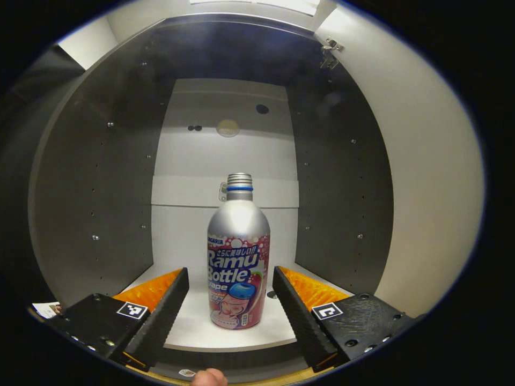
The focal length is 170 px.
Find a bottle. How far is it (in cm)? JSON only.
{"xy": [238, 231], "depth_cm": 14.4}
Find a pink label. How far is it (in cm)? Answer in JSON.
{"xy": [236, 255], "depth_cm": 13.8}
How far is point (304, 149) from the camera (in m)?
0.364
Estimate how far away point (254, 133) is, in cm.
40.8
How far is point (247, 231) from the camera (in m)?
0.145
